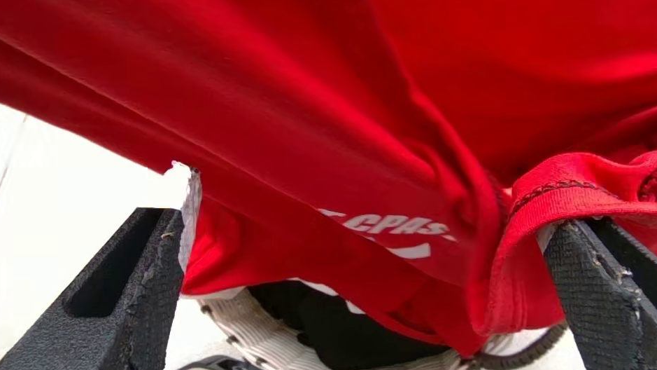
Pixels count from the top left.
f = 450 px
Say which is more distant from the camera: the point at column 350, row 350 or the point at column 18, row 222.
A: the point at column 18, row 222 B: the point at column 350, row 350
A
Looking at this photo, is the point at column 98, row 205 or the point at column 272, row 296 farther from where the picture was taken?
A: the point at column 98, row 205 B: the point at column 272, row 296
A
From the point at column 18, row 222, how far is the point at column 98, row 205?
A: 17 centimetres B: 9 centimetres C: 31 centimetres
A
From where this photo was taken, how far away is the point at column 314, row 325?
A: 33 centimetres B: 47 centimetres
B
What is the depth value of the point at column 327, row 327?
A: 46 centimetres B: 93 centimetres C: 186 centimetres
A
